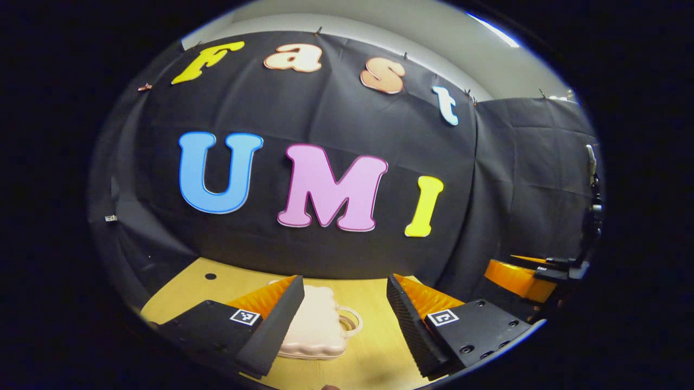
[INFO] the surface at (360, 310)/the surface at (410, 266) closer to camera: The surface at (360, 310)
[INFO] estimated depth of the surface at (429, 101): 70.8 centimeters
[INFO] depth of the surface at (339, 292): 61.8 centimeters
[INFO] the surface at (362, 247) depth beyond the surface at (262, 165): 17.2 centimeters
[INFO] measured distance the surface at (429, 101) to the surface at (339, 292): 112.9 centimeters
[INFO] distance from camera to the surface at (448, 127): 75.7 centimeters
